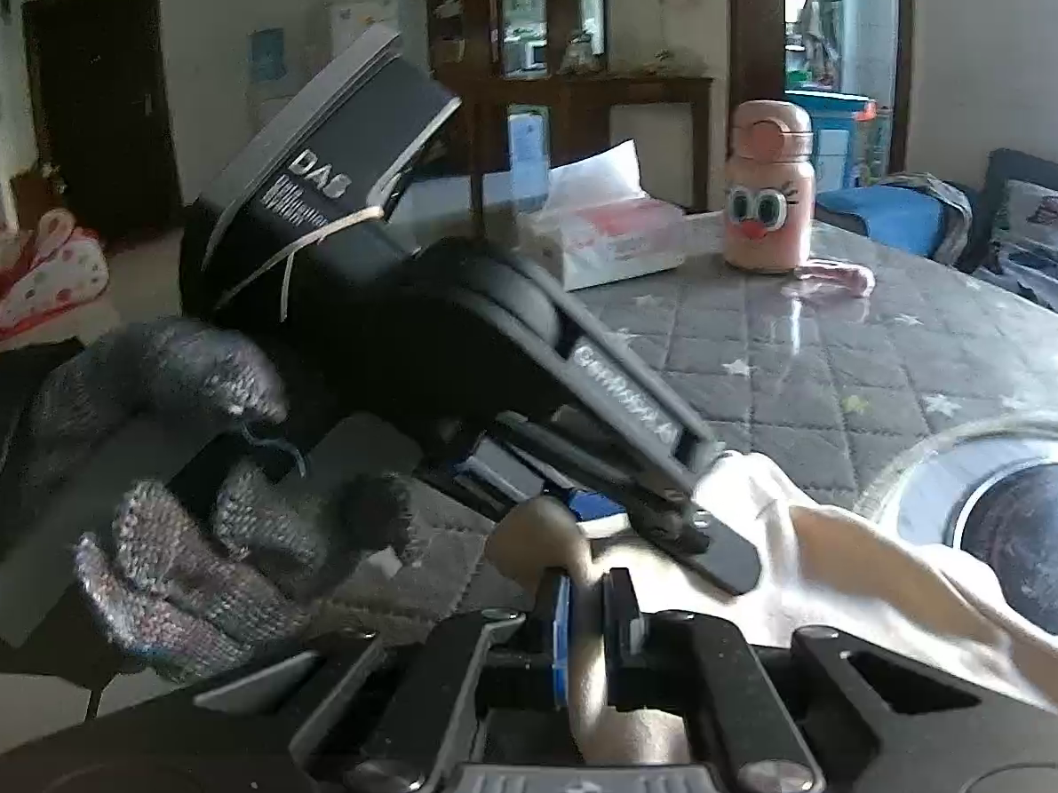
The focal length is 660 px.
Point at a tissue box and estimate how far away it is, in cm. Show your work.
Position in the image: (634, 236)
Edge pixels: (598, 205), (608, 282)
Apparent size = √((608 − 598)² + (282 − 205)²) = 78 px
Real size ≈ 6.7 cm
Distance = focal length × real size / apparent size = 660 × 6.7 / 78 = 56.7 cm
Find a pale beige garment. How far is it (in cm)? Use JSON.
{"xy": [935, 606], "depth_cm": 21.2}
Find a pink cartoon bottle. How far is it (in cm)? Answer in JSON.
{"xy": [767, 168], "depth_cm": 52.7}
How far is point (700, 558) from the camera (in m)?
0.20
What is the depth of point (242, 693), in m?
0.07
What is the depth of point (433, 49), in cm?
421.4
